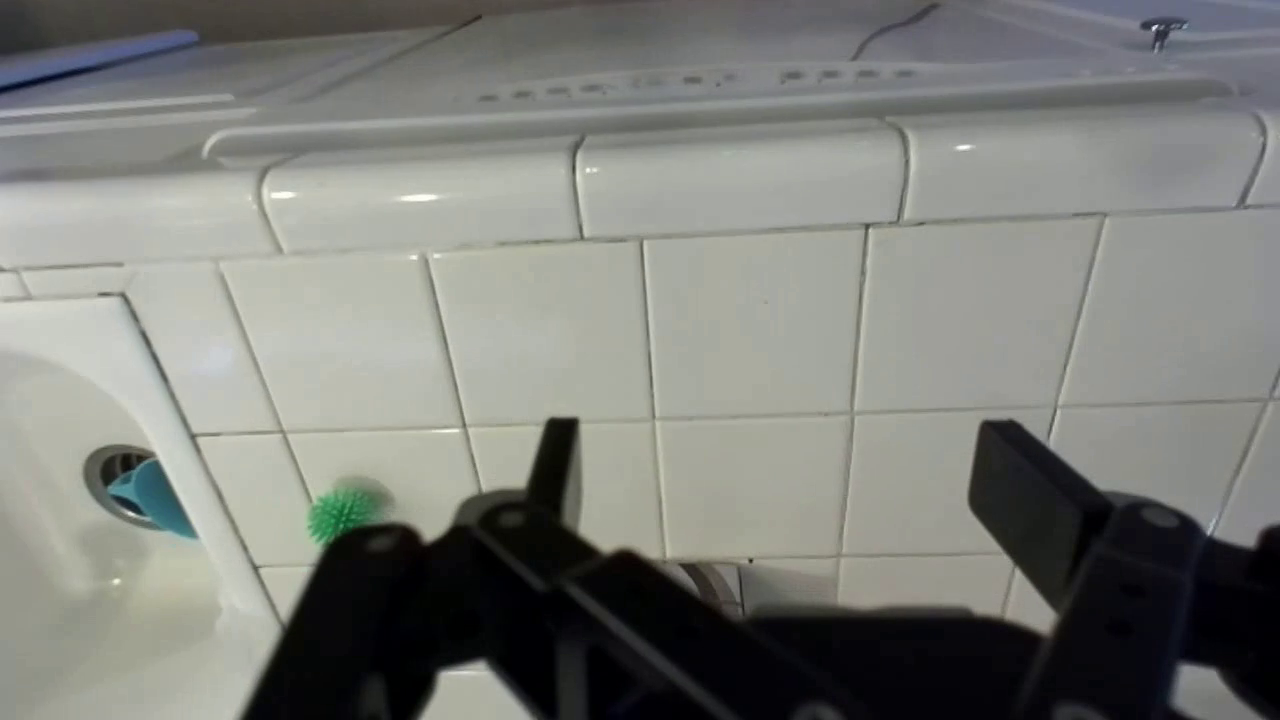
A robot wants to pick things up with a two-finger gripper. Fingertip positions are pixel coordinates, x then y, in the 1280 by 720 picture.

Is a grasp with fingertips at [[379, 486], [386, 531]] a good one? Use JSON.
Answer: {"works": false, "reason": "slips"}

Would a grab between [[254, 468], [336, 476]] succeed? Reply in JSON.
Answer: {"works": false, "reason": "slips"}

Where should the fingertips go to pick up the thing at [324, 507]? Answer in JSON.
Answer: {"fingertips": [[339, 473], [351, 518]]}

